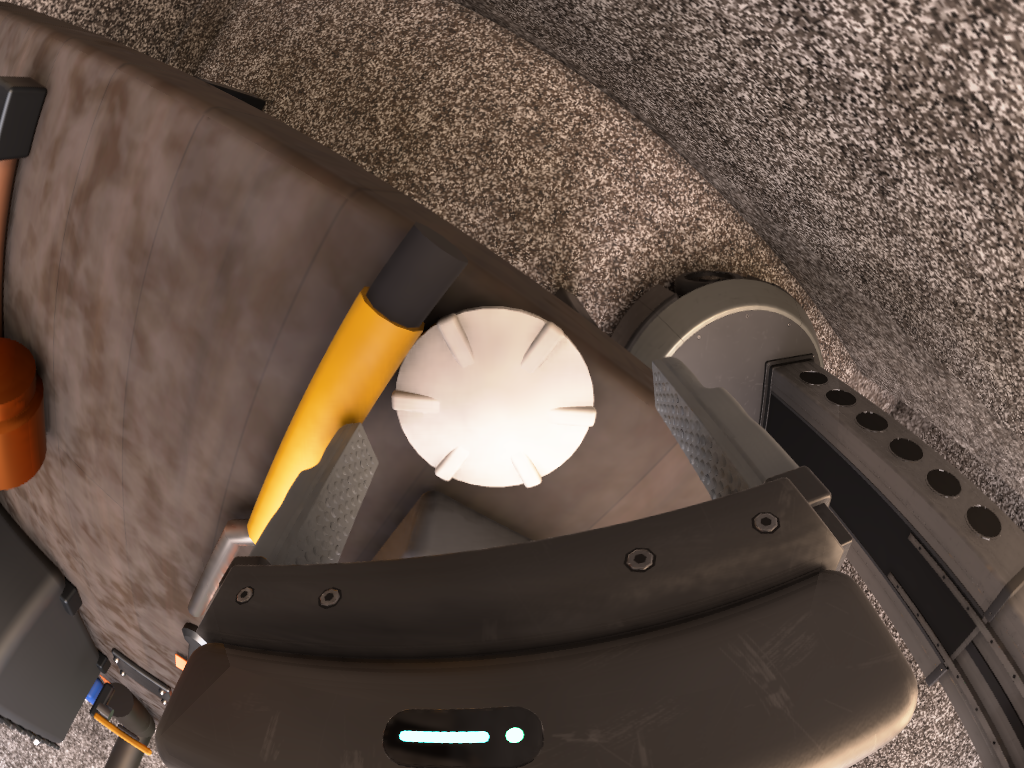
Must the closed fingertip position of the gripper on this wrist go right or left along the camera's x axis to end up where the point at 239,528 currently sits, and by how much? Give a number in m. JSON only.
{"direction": "left", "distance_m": 0.150}

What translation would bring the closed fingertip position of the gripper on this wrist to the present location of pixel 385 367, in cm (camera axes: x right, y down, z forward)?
(-4.4, -1.8, -0.6)

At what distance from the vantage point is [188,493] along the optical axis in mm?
206

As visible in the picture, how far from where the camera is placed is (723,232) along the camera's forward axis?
0.885 meters

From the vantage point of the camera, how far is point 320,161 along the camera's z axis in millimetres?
150

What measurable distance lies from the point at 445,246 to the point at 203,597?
1.007ft

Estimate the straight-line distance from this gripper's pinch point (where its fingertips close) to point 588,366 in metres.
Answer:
0.044

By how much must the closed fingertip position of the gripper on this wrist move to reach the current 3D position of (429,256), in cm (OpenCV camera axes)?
(-2.5, -5.3, -2.4)

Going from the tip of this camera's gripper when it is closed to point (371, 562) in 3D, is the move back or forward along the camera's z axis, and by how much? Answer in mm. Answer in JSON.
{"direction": "back", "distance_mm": 86}

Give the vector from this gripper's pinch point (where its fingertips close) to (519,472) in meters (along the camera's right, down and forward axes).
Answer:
(0.005, 0.026, 0.021)

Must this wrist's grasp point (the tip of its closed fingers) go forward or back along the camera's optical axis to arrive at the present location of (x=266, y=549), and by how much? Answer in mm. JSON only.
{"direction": "back", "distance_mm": 61}

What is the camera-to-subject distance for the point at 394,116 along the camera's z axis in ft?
2.564

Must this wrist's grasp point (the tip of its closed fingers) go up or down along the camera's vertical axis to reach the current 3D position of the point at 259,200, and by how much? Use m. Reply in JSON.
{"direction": "up", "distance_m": 0.088}

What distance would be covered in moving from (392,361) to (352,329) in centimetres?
1.9

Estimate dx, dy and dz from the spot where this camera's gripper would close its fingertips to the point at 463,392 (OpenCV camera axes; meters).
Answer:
(-0.016, -0.008, 0.004)

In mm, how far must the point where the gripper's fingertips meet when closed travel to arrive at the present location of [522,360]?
21

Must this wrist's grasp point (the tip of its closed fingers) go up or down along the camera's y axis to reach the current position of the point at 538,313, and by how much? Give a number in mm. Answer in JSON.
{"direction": "up", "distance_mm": 40}

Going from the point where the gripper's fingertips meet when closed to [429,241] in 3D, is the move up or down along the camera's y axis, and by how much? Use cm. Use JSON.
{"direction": "up", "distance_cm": 5.7}

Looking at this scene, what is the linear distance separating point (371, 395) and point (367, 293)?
3.9cm

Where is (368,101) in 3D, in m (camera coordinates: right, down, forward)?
(-0.328, -0.646, 0.763)
